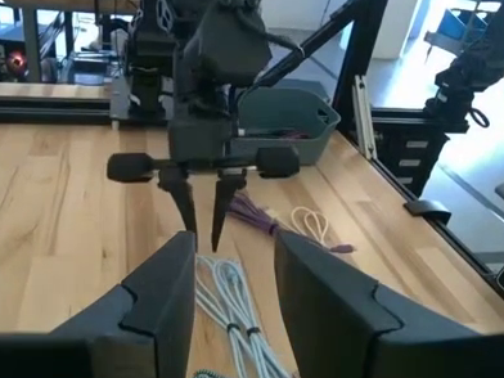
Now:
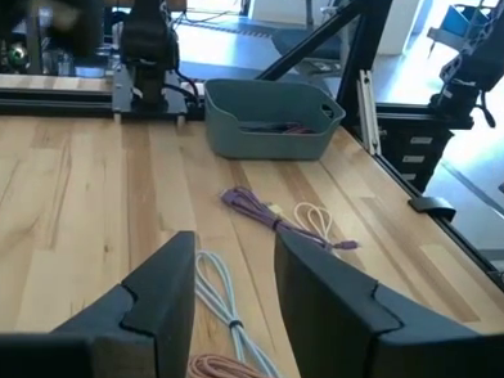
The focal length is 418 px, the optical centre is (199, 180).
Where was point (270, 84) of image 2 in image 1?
[266, 90]
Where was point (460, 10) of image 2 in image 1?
[457, 14]
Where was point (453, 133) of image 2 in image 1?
[448, 136]
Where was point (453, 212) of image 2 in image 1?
[448, 215]
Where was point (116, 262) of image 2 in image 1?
[114, 268]
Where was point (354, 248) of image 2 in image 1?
[350, 252]
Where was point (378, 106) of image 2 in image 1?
[374, 110]
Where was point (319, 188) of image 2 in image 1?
[315, 192]
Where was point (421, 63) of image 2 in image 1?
[418, 67]
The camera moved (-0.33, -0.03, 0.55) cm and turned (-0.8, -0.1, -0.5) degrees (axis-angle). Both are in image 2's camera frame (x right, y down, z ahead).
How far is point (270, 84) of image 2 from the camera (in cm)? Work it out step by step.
In image 1: (266, 90)
Lens distortion: small
With the camera's turn undone = (266, 90) rotated by (0.8, 0.1, 0.5) degrees = (268, 84)
Parallax in x = 268 − 270 = -2 px, too small to triangulate
Depth ≈ 69.9 cm
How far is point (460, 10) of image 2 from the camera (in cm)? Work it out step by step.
In image 1: (457, 14)
Lens distortion: small
With the camera's turn undone = (457, 14) rotated by (0.8, 0.1, 0.5) degrees = (461, 9)
Parallax in x = 461 − 460 = 1 px, too small to triangulate
Depth ≈ 378.9 cm
